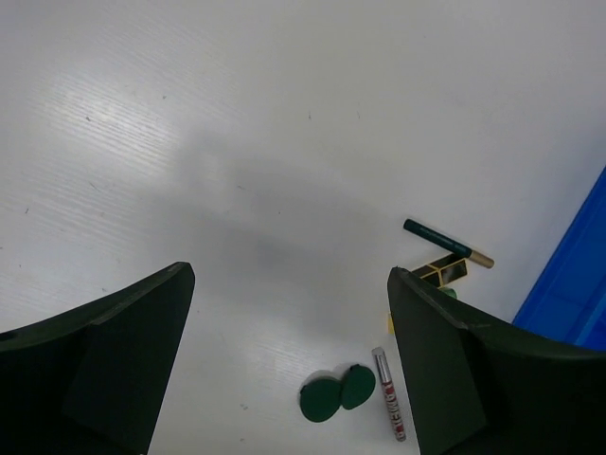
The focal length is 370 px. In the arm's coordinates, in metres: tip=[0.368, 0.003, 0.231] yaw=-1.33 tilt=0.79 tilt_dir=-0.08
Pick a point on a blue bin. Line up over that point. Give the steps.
Blue bin: at (562, 308)
Going straight down, the gripper lands at: (228, 216)
Offset right in the image ≈ 0.382 m
Offset up in the image ≈ -0.112 m
Image right, in the arm's axes = (cos(yaw), sin(yaw)) = (cos(-1.33), sin(-1.33)) = (0.238, -0.971)
Image up, in the arm's axes = (-sin(yaw), cos(yaw)) = (0.971, 0.238)
Move = offset right × image right + offset up × image up = 0.382 × (0.238, -0.971) + (-0.112) × (0.971, 0.238) = (-0.018, -0.398) m
Goal = tip + move = (0.368, 0.003) + (-0.018, -0.398) = (0.350, -0.395) m
Length of the move = √((-0.018)² + (-0.398)²) = 0.398 m
Lined up before the move (within 0.02 m)? 0.398 ≥ 0.02, so no
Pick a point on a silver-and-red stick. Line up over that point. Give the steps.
Silver-and-red stick: at (377, 353)
Going straight down, the gripper lands at: (228, 216)
Offset right in the image ≈ 0.167 m
Offset up in the image ≈ -0.163 m
Image right, in the arm's axes = (cos(yaw), sin(yaw)) = (cos(-1.33), sin(-1.33)) = (0.238, -0.971)
Image up, in the arm's axes = (-sin(yaw), cos(yaw)) = (0.971, 0.238)
Move = offset right × image right + offset up × image up = 0.167 × (0.238, -0.971) + (-0.163) × (0.971, 0.238) = (-0.119, -0.201) m
Goal = tip + move = (0.368, 0.003) + (-0.119, -0.201) = (0.249, -0.198) m
Length of the move = √((-0.119)² + (-0.201)²) = 0.234 m
Lined up before the move (within 0.02 m)? 0.234 ≥ 0.02, so no
